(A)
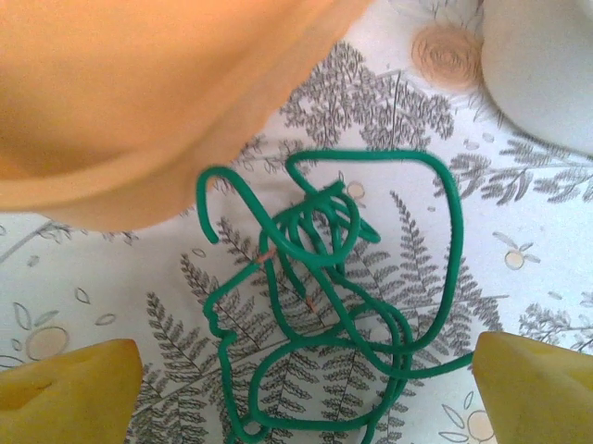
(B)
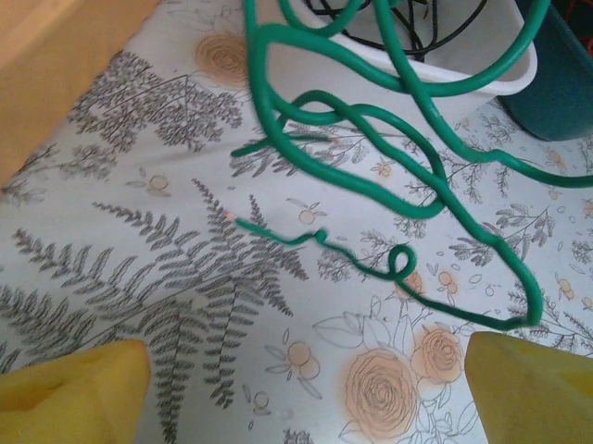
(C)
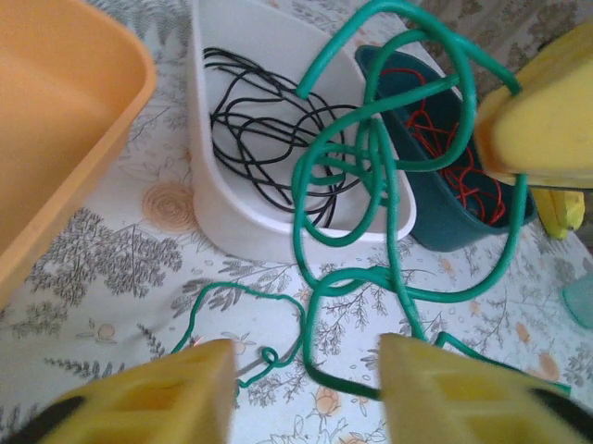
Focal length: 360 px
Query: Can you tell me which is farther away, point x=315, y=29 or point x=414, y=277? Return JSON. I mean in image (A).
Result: {"result": "point x=414, y=277"}
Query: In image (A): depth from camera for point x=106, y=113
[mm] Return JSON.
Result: {"result_mm": 144}
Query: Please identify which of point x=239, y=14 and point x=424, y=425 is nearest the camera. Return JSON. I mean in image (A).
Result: {"result": "point x=424, y=425"}
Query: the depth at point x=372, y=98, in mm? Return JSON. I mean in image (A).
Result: {"result_mm": 166}
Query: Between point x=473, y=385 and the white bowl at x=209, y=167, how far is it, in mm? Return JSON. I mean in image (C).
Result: {"result_mm": 161}
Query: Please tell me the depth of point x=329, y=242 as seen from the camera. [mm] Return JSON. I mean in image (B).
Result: {"result_mm": 185}
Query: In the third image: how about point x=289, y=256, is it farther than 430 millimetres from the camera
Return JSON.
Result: {"result": false}
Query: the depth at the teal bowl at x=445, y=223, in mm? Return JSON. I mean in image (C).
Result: {"result_mm": 321}
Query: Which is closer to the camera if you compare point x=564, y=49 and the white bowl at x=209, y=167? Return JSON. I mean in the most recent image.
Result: {"result": "point x=564, y=49"}
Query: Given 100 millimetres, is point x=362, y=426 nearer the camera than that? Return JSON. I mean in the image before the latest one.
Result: {"result": false}
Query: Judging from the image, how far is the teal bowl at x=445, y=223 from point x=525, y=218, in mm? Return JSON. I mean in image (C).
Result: {"result_mm": 111}
